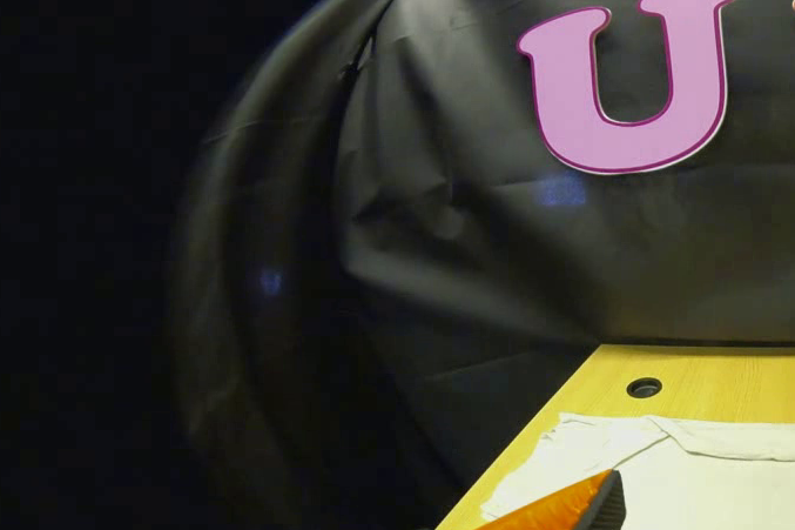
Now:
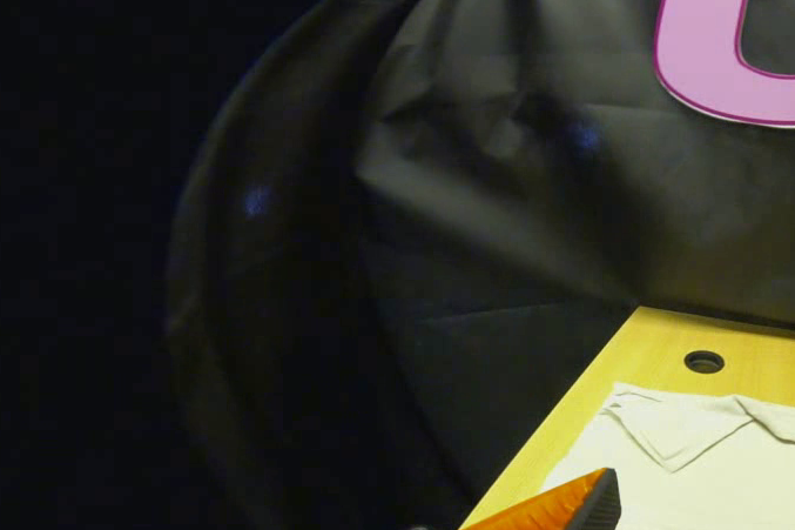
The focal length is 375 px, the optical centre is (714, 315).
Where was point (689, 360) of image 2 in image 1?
[633, 387]
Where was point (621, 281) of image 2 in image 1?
[577, 326]
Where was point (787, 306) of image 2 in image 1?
[718, 327]
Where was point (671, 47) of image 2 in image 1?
[549, 119]
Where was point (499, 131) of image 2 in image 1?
[443, 217]
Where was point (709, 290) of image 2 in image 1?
[647, 323]
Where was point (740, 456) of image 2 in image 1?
[654, 471]
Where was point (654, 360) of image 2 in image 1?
[601, 391]
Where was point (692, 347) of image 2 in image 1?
[636, 376]
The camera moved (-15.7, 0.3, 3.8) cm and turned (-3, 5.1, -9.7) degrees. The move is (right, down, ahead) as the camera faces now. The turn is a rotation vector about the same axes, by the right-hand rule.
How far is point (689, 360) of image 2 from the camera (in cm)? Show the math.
Match in image 1: (633, 387)
Lens distortion: too large to triangulate
Estimated depth ≈ 51.7 cm
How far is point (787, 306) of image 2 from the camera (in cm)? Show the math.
Match in image 1: (718, 327)
Lens distortion: small
With the camera's turn undone = (718, 327) rotated by (3, -5.1, 9.7) degrees = (684, 305)
Disparity in x = 684 − 787 = -103 px
Pixels from centre = 684 − 714 = -30 px
Depth = (focal length × move right − pixels from centre × move ahead) / disparity = (375 × (-15.7) − (-30) × 3.8) / (-103) = (-5887.5 − (-114)) / (-103) = -5773.5 / (-103) = 56.1 cm
